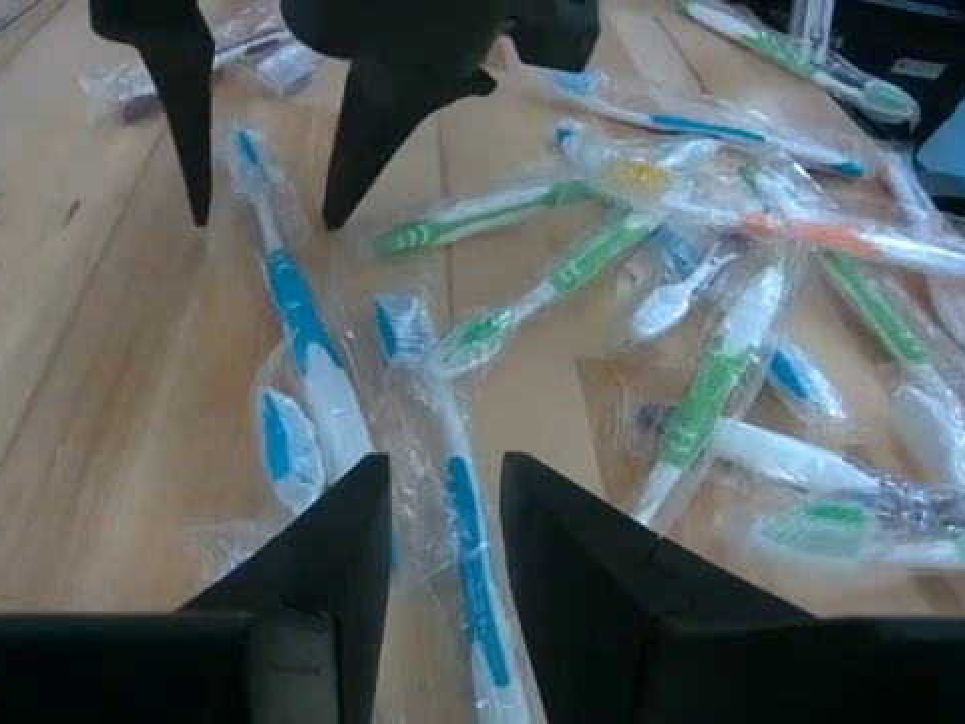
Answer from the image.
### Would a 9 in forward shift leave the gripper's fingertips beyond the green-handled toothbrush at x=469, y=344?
yes

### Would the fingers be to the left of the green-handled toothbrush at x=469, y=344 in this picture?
yes

